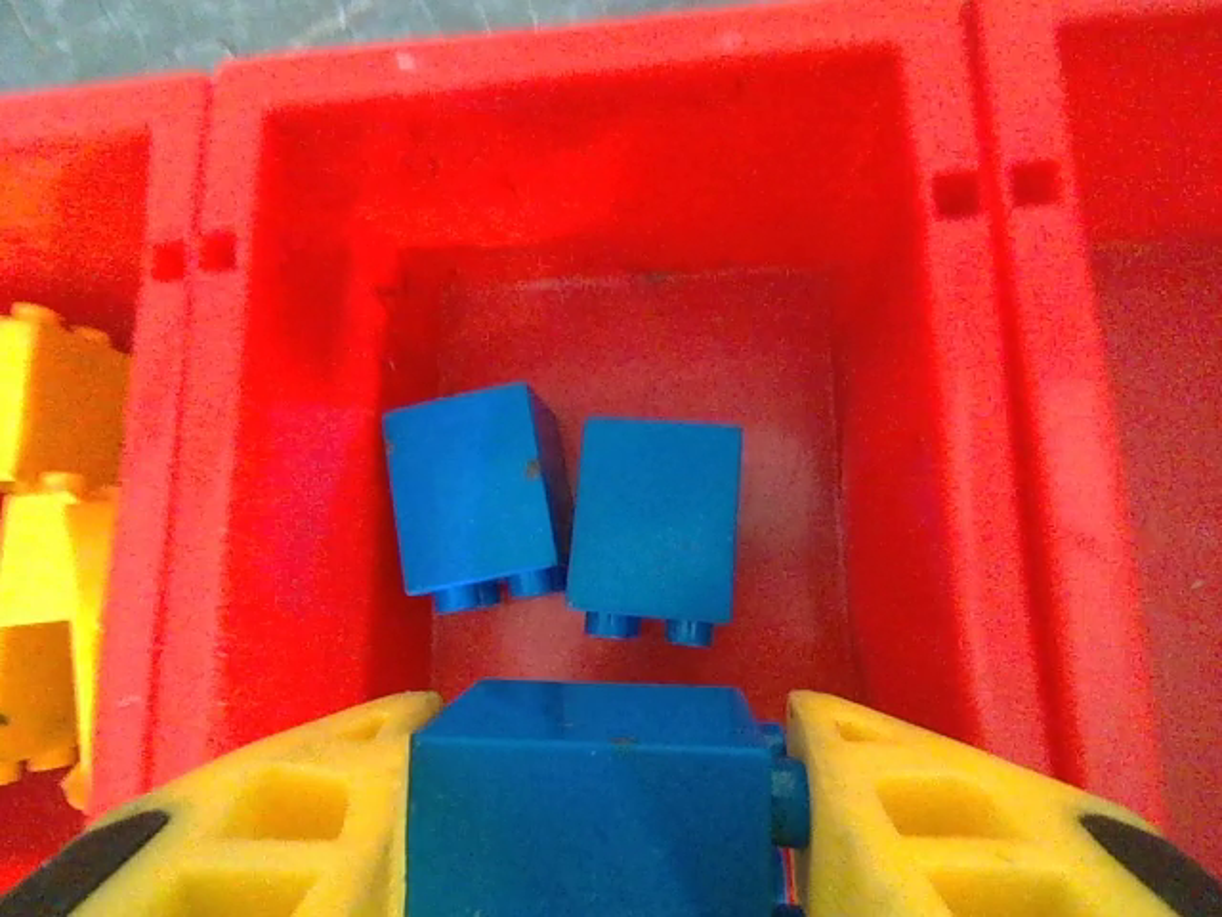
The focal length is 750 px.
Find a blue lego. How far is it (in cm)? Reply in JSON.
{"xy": [482, 495], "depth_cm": 15.0}
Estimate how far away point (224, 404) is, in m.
0.11
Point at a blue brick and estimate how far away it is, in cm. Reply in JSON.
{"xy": [592, 801], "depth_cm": 7.3}
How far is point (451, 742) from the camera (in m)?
0.07
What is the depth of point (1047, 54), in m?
0.10
